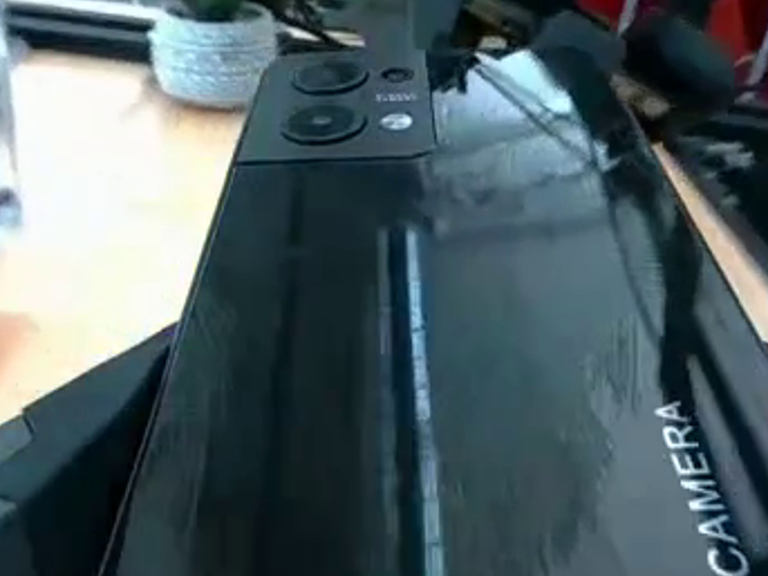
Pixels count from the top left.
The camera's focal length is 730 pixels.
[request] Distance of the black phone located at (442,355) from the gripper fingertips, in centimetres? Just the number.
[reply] 1.4
